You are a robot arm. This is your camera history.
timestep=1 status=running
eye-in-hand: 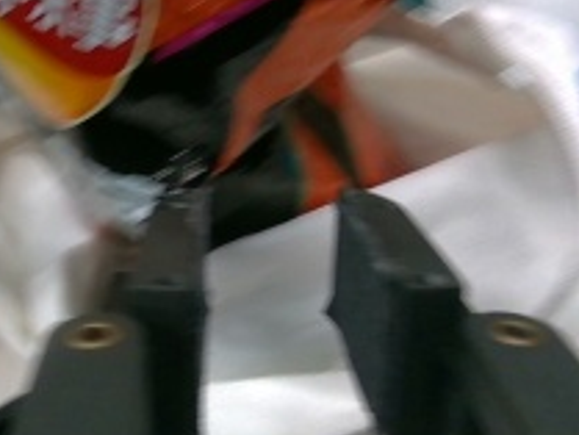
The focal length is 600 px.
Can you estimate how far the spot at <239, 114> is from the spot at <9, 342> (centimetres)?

around 11.7cm

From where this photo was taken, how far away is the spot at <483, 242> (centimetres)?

around 18.0cm

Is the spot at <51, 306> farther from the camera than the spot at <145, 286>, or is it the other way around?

the spot at <51, 306>

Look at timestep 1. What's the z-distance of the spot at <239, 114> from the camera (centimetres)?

around 14.2cm

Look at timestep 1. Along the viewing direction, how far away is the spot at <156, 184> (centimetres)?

around 15.0cm

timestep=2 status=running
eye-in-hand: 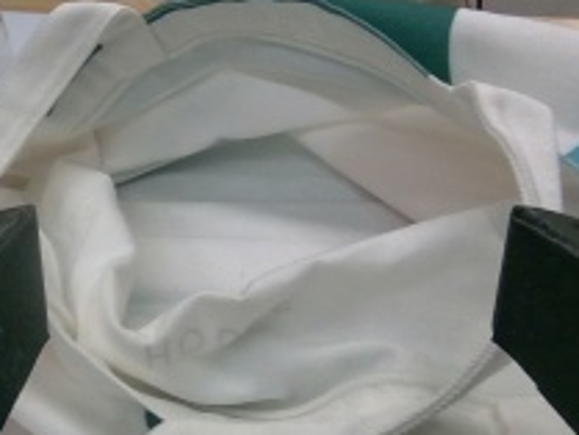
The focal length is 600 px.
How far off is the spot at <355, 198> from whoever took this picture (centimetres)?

around 30.2cm

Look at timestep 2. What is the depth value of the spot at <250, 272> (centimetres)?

around 26.4cm

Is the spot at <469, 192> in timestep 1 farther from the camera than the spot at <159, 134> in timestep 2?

no

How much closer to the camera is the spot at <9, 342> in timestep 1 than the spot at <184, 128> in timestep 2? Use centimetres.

11.7cm

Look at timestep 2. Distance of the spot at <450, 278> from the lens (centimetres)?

around 20.1cm

